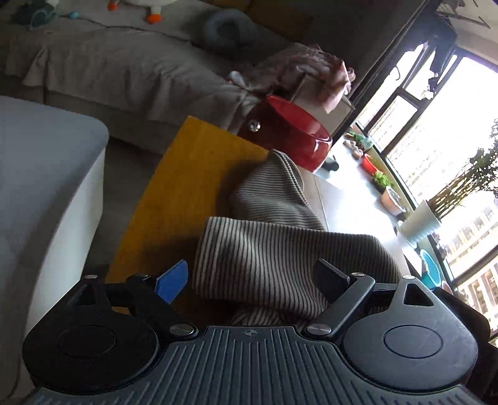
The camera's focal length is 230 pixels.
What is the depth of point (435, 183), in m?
1.956
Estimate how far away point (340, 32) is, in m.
1.063
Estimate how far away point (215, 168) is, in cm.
32.5
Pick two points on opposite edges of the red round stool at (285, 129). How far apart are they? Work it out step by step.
Actual span ≈ 24.2 cm
Edge pixels: (249, 111), (329, 151)
Apparent span = sqrt((329 - 249)^2 + (151 - 111)^2) = 89 px
